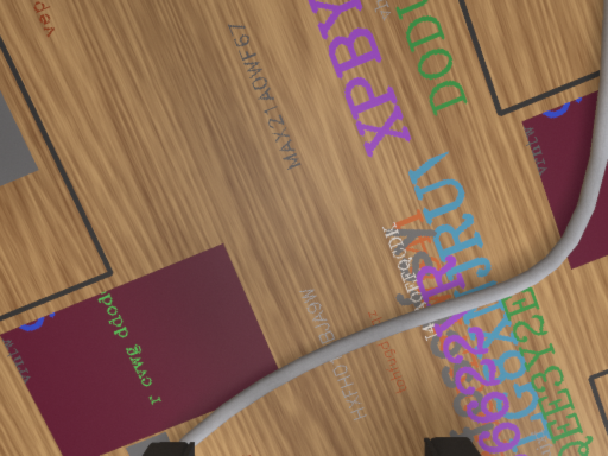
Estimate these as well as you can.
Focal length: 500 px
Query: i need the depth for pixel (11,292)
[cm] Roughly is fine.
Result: 20
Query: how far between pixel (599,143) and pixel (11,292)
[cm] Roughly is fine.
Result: 23
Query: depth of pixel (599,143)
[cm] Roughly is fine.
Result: 19
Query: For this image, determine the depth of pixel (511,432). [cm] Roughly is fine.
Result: 21
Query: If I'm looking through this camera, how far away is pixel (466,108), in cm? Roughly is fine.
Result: 19
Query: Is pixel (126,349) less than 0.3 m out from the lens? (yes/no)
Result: Yes.
